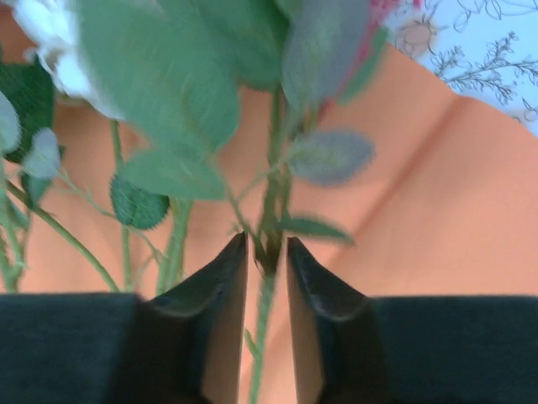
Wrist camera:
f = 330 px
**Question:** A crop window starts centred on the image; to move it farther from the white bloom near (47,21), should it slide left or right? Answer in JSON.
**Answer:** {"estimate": "right"}

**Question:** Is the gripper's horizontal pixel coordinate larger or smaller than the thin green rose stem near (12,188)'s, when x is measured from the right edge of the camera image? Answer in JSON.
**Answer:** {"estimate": "smaller"}

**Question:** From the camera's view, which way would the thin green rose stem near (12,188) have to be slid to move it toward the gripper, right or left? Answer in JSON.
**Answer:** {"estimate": "right"}

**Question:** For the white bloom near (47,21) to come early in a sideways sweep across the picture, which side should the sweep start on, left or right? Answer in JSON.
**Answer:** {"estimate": "left"}

